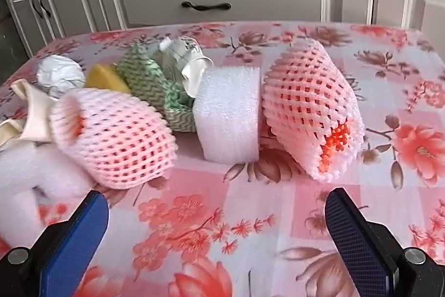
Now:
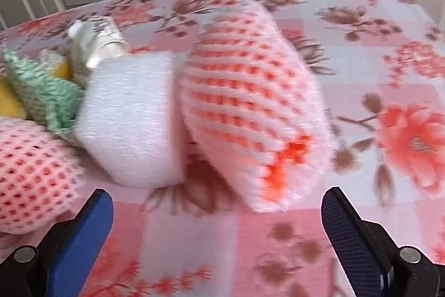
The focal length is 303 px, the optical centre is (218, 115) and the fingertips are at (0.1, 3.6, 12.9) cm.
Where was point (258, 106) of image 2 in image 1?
[321, 106]
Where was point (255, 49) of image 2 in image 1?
[319, 70]
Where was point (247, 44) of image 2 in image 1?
[314, 67]
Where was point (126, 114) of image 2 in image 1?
[229, 104]
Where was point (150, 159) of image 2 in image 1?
[240, 140]
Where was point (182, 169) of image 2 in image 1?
[258, 151]
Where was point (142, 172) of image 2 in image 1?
[232, 149]
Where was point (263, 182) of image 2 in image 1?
[318, 159]
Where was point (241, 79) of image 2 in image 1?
[312, 86]
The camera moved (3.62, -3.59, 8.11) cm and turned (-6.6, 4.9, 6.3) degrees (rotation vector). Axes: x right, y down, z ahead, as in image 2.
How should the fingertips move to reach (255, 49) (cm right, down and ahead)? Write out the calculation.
Same point in image 1: (319, 70)
Lens distortion: too large to triangulate
Depth by eye ≈ 14.8 cm
Right of the camera = (x − centre x) × depth / focal length = (255 − 218) × 14.8 / 303 = 1.8 cm
Down from the camera = (y − centre y) × depth / focal length = (49 − 115) × 14.8 / 303 = -3.2 cm
Offset = (right, down, depth) − fingertips = (1.8, -3.2, 14.8) − (0.1, 3.6, 12.9) = (1.7, -6.8, 1.9) cm
Between the fingers? no
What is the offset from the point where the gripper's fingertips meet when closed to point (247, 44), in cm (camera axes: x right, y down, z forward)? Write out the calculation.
Same point in image 1: (314, 67)
Lens distortion: too large to triangulate
Depth by eye ≈ 15.1 cm
Right of the camera = (x − centre x) × depth / focal length = (247 − 218) × 15.1 / 303 = 1.4 cm
Down from the camera = (y − centre y) × depth / focal length = (44 − 115) × 15.1 / 303 = -3.5 cm
Offset = (right, down, depth) − fingertips = (1.4, -3.5, 15.1) − (0.1, 3.6, 12.9) = (1.3, -7.1, 2.2) cm
Between the fingers? no
